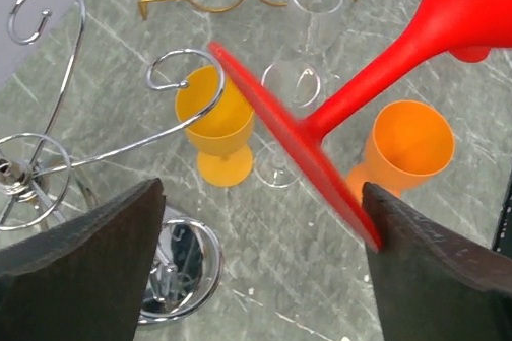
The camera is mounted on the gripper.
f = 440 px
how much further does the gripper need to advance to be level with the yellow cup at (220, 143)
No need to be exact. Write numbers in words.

Eight inches

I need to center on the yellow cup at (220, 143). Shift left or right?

Left

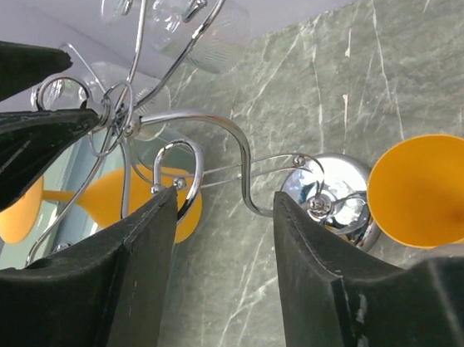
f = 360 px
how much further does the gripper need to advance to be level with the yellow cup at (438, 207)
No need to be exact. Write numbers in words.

Four inches

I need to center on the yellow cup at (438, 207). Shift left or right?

Right

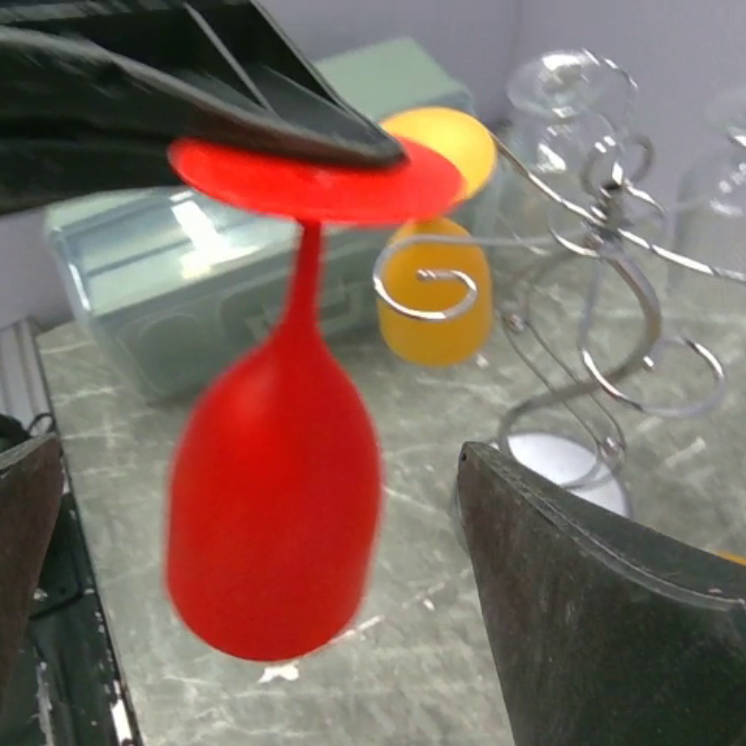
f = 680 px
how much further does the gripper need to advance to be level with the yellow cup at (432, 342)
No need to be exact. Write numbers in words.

Nine inches

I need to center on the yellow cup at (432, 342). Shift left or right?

Right

